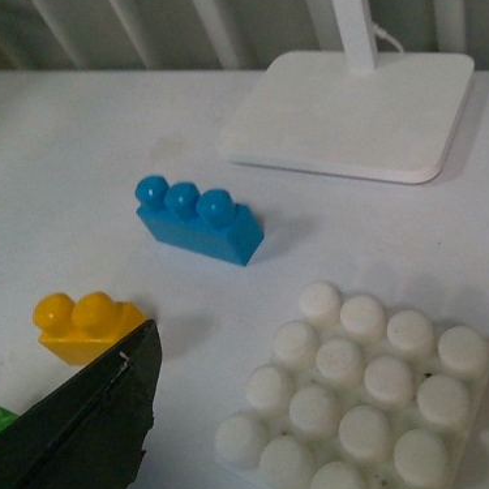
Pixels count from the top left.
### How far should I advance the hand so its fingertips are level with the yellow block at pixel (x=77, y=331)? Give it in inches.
That'd be 6.8 inches.

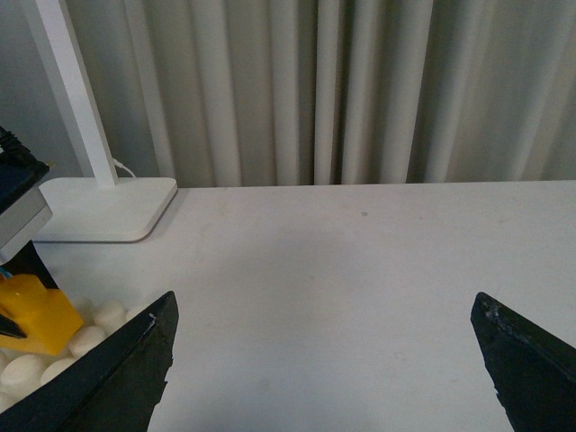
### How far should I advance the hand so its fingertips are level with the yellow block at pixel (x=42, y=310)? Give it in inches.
That'd be 3.6 inches.

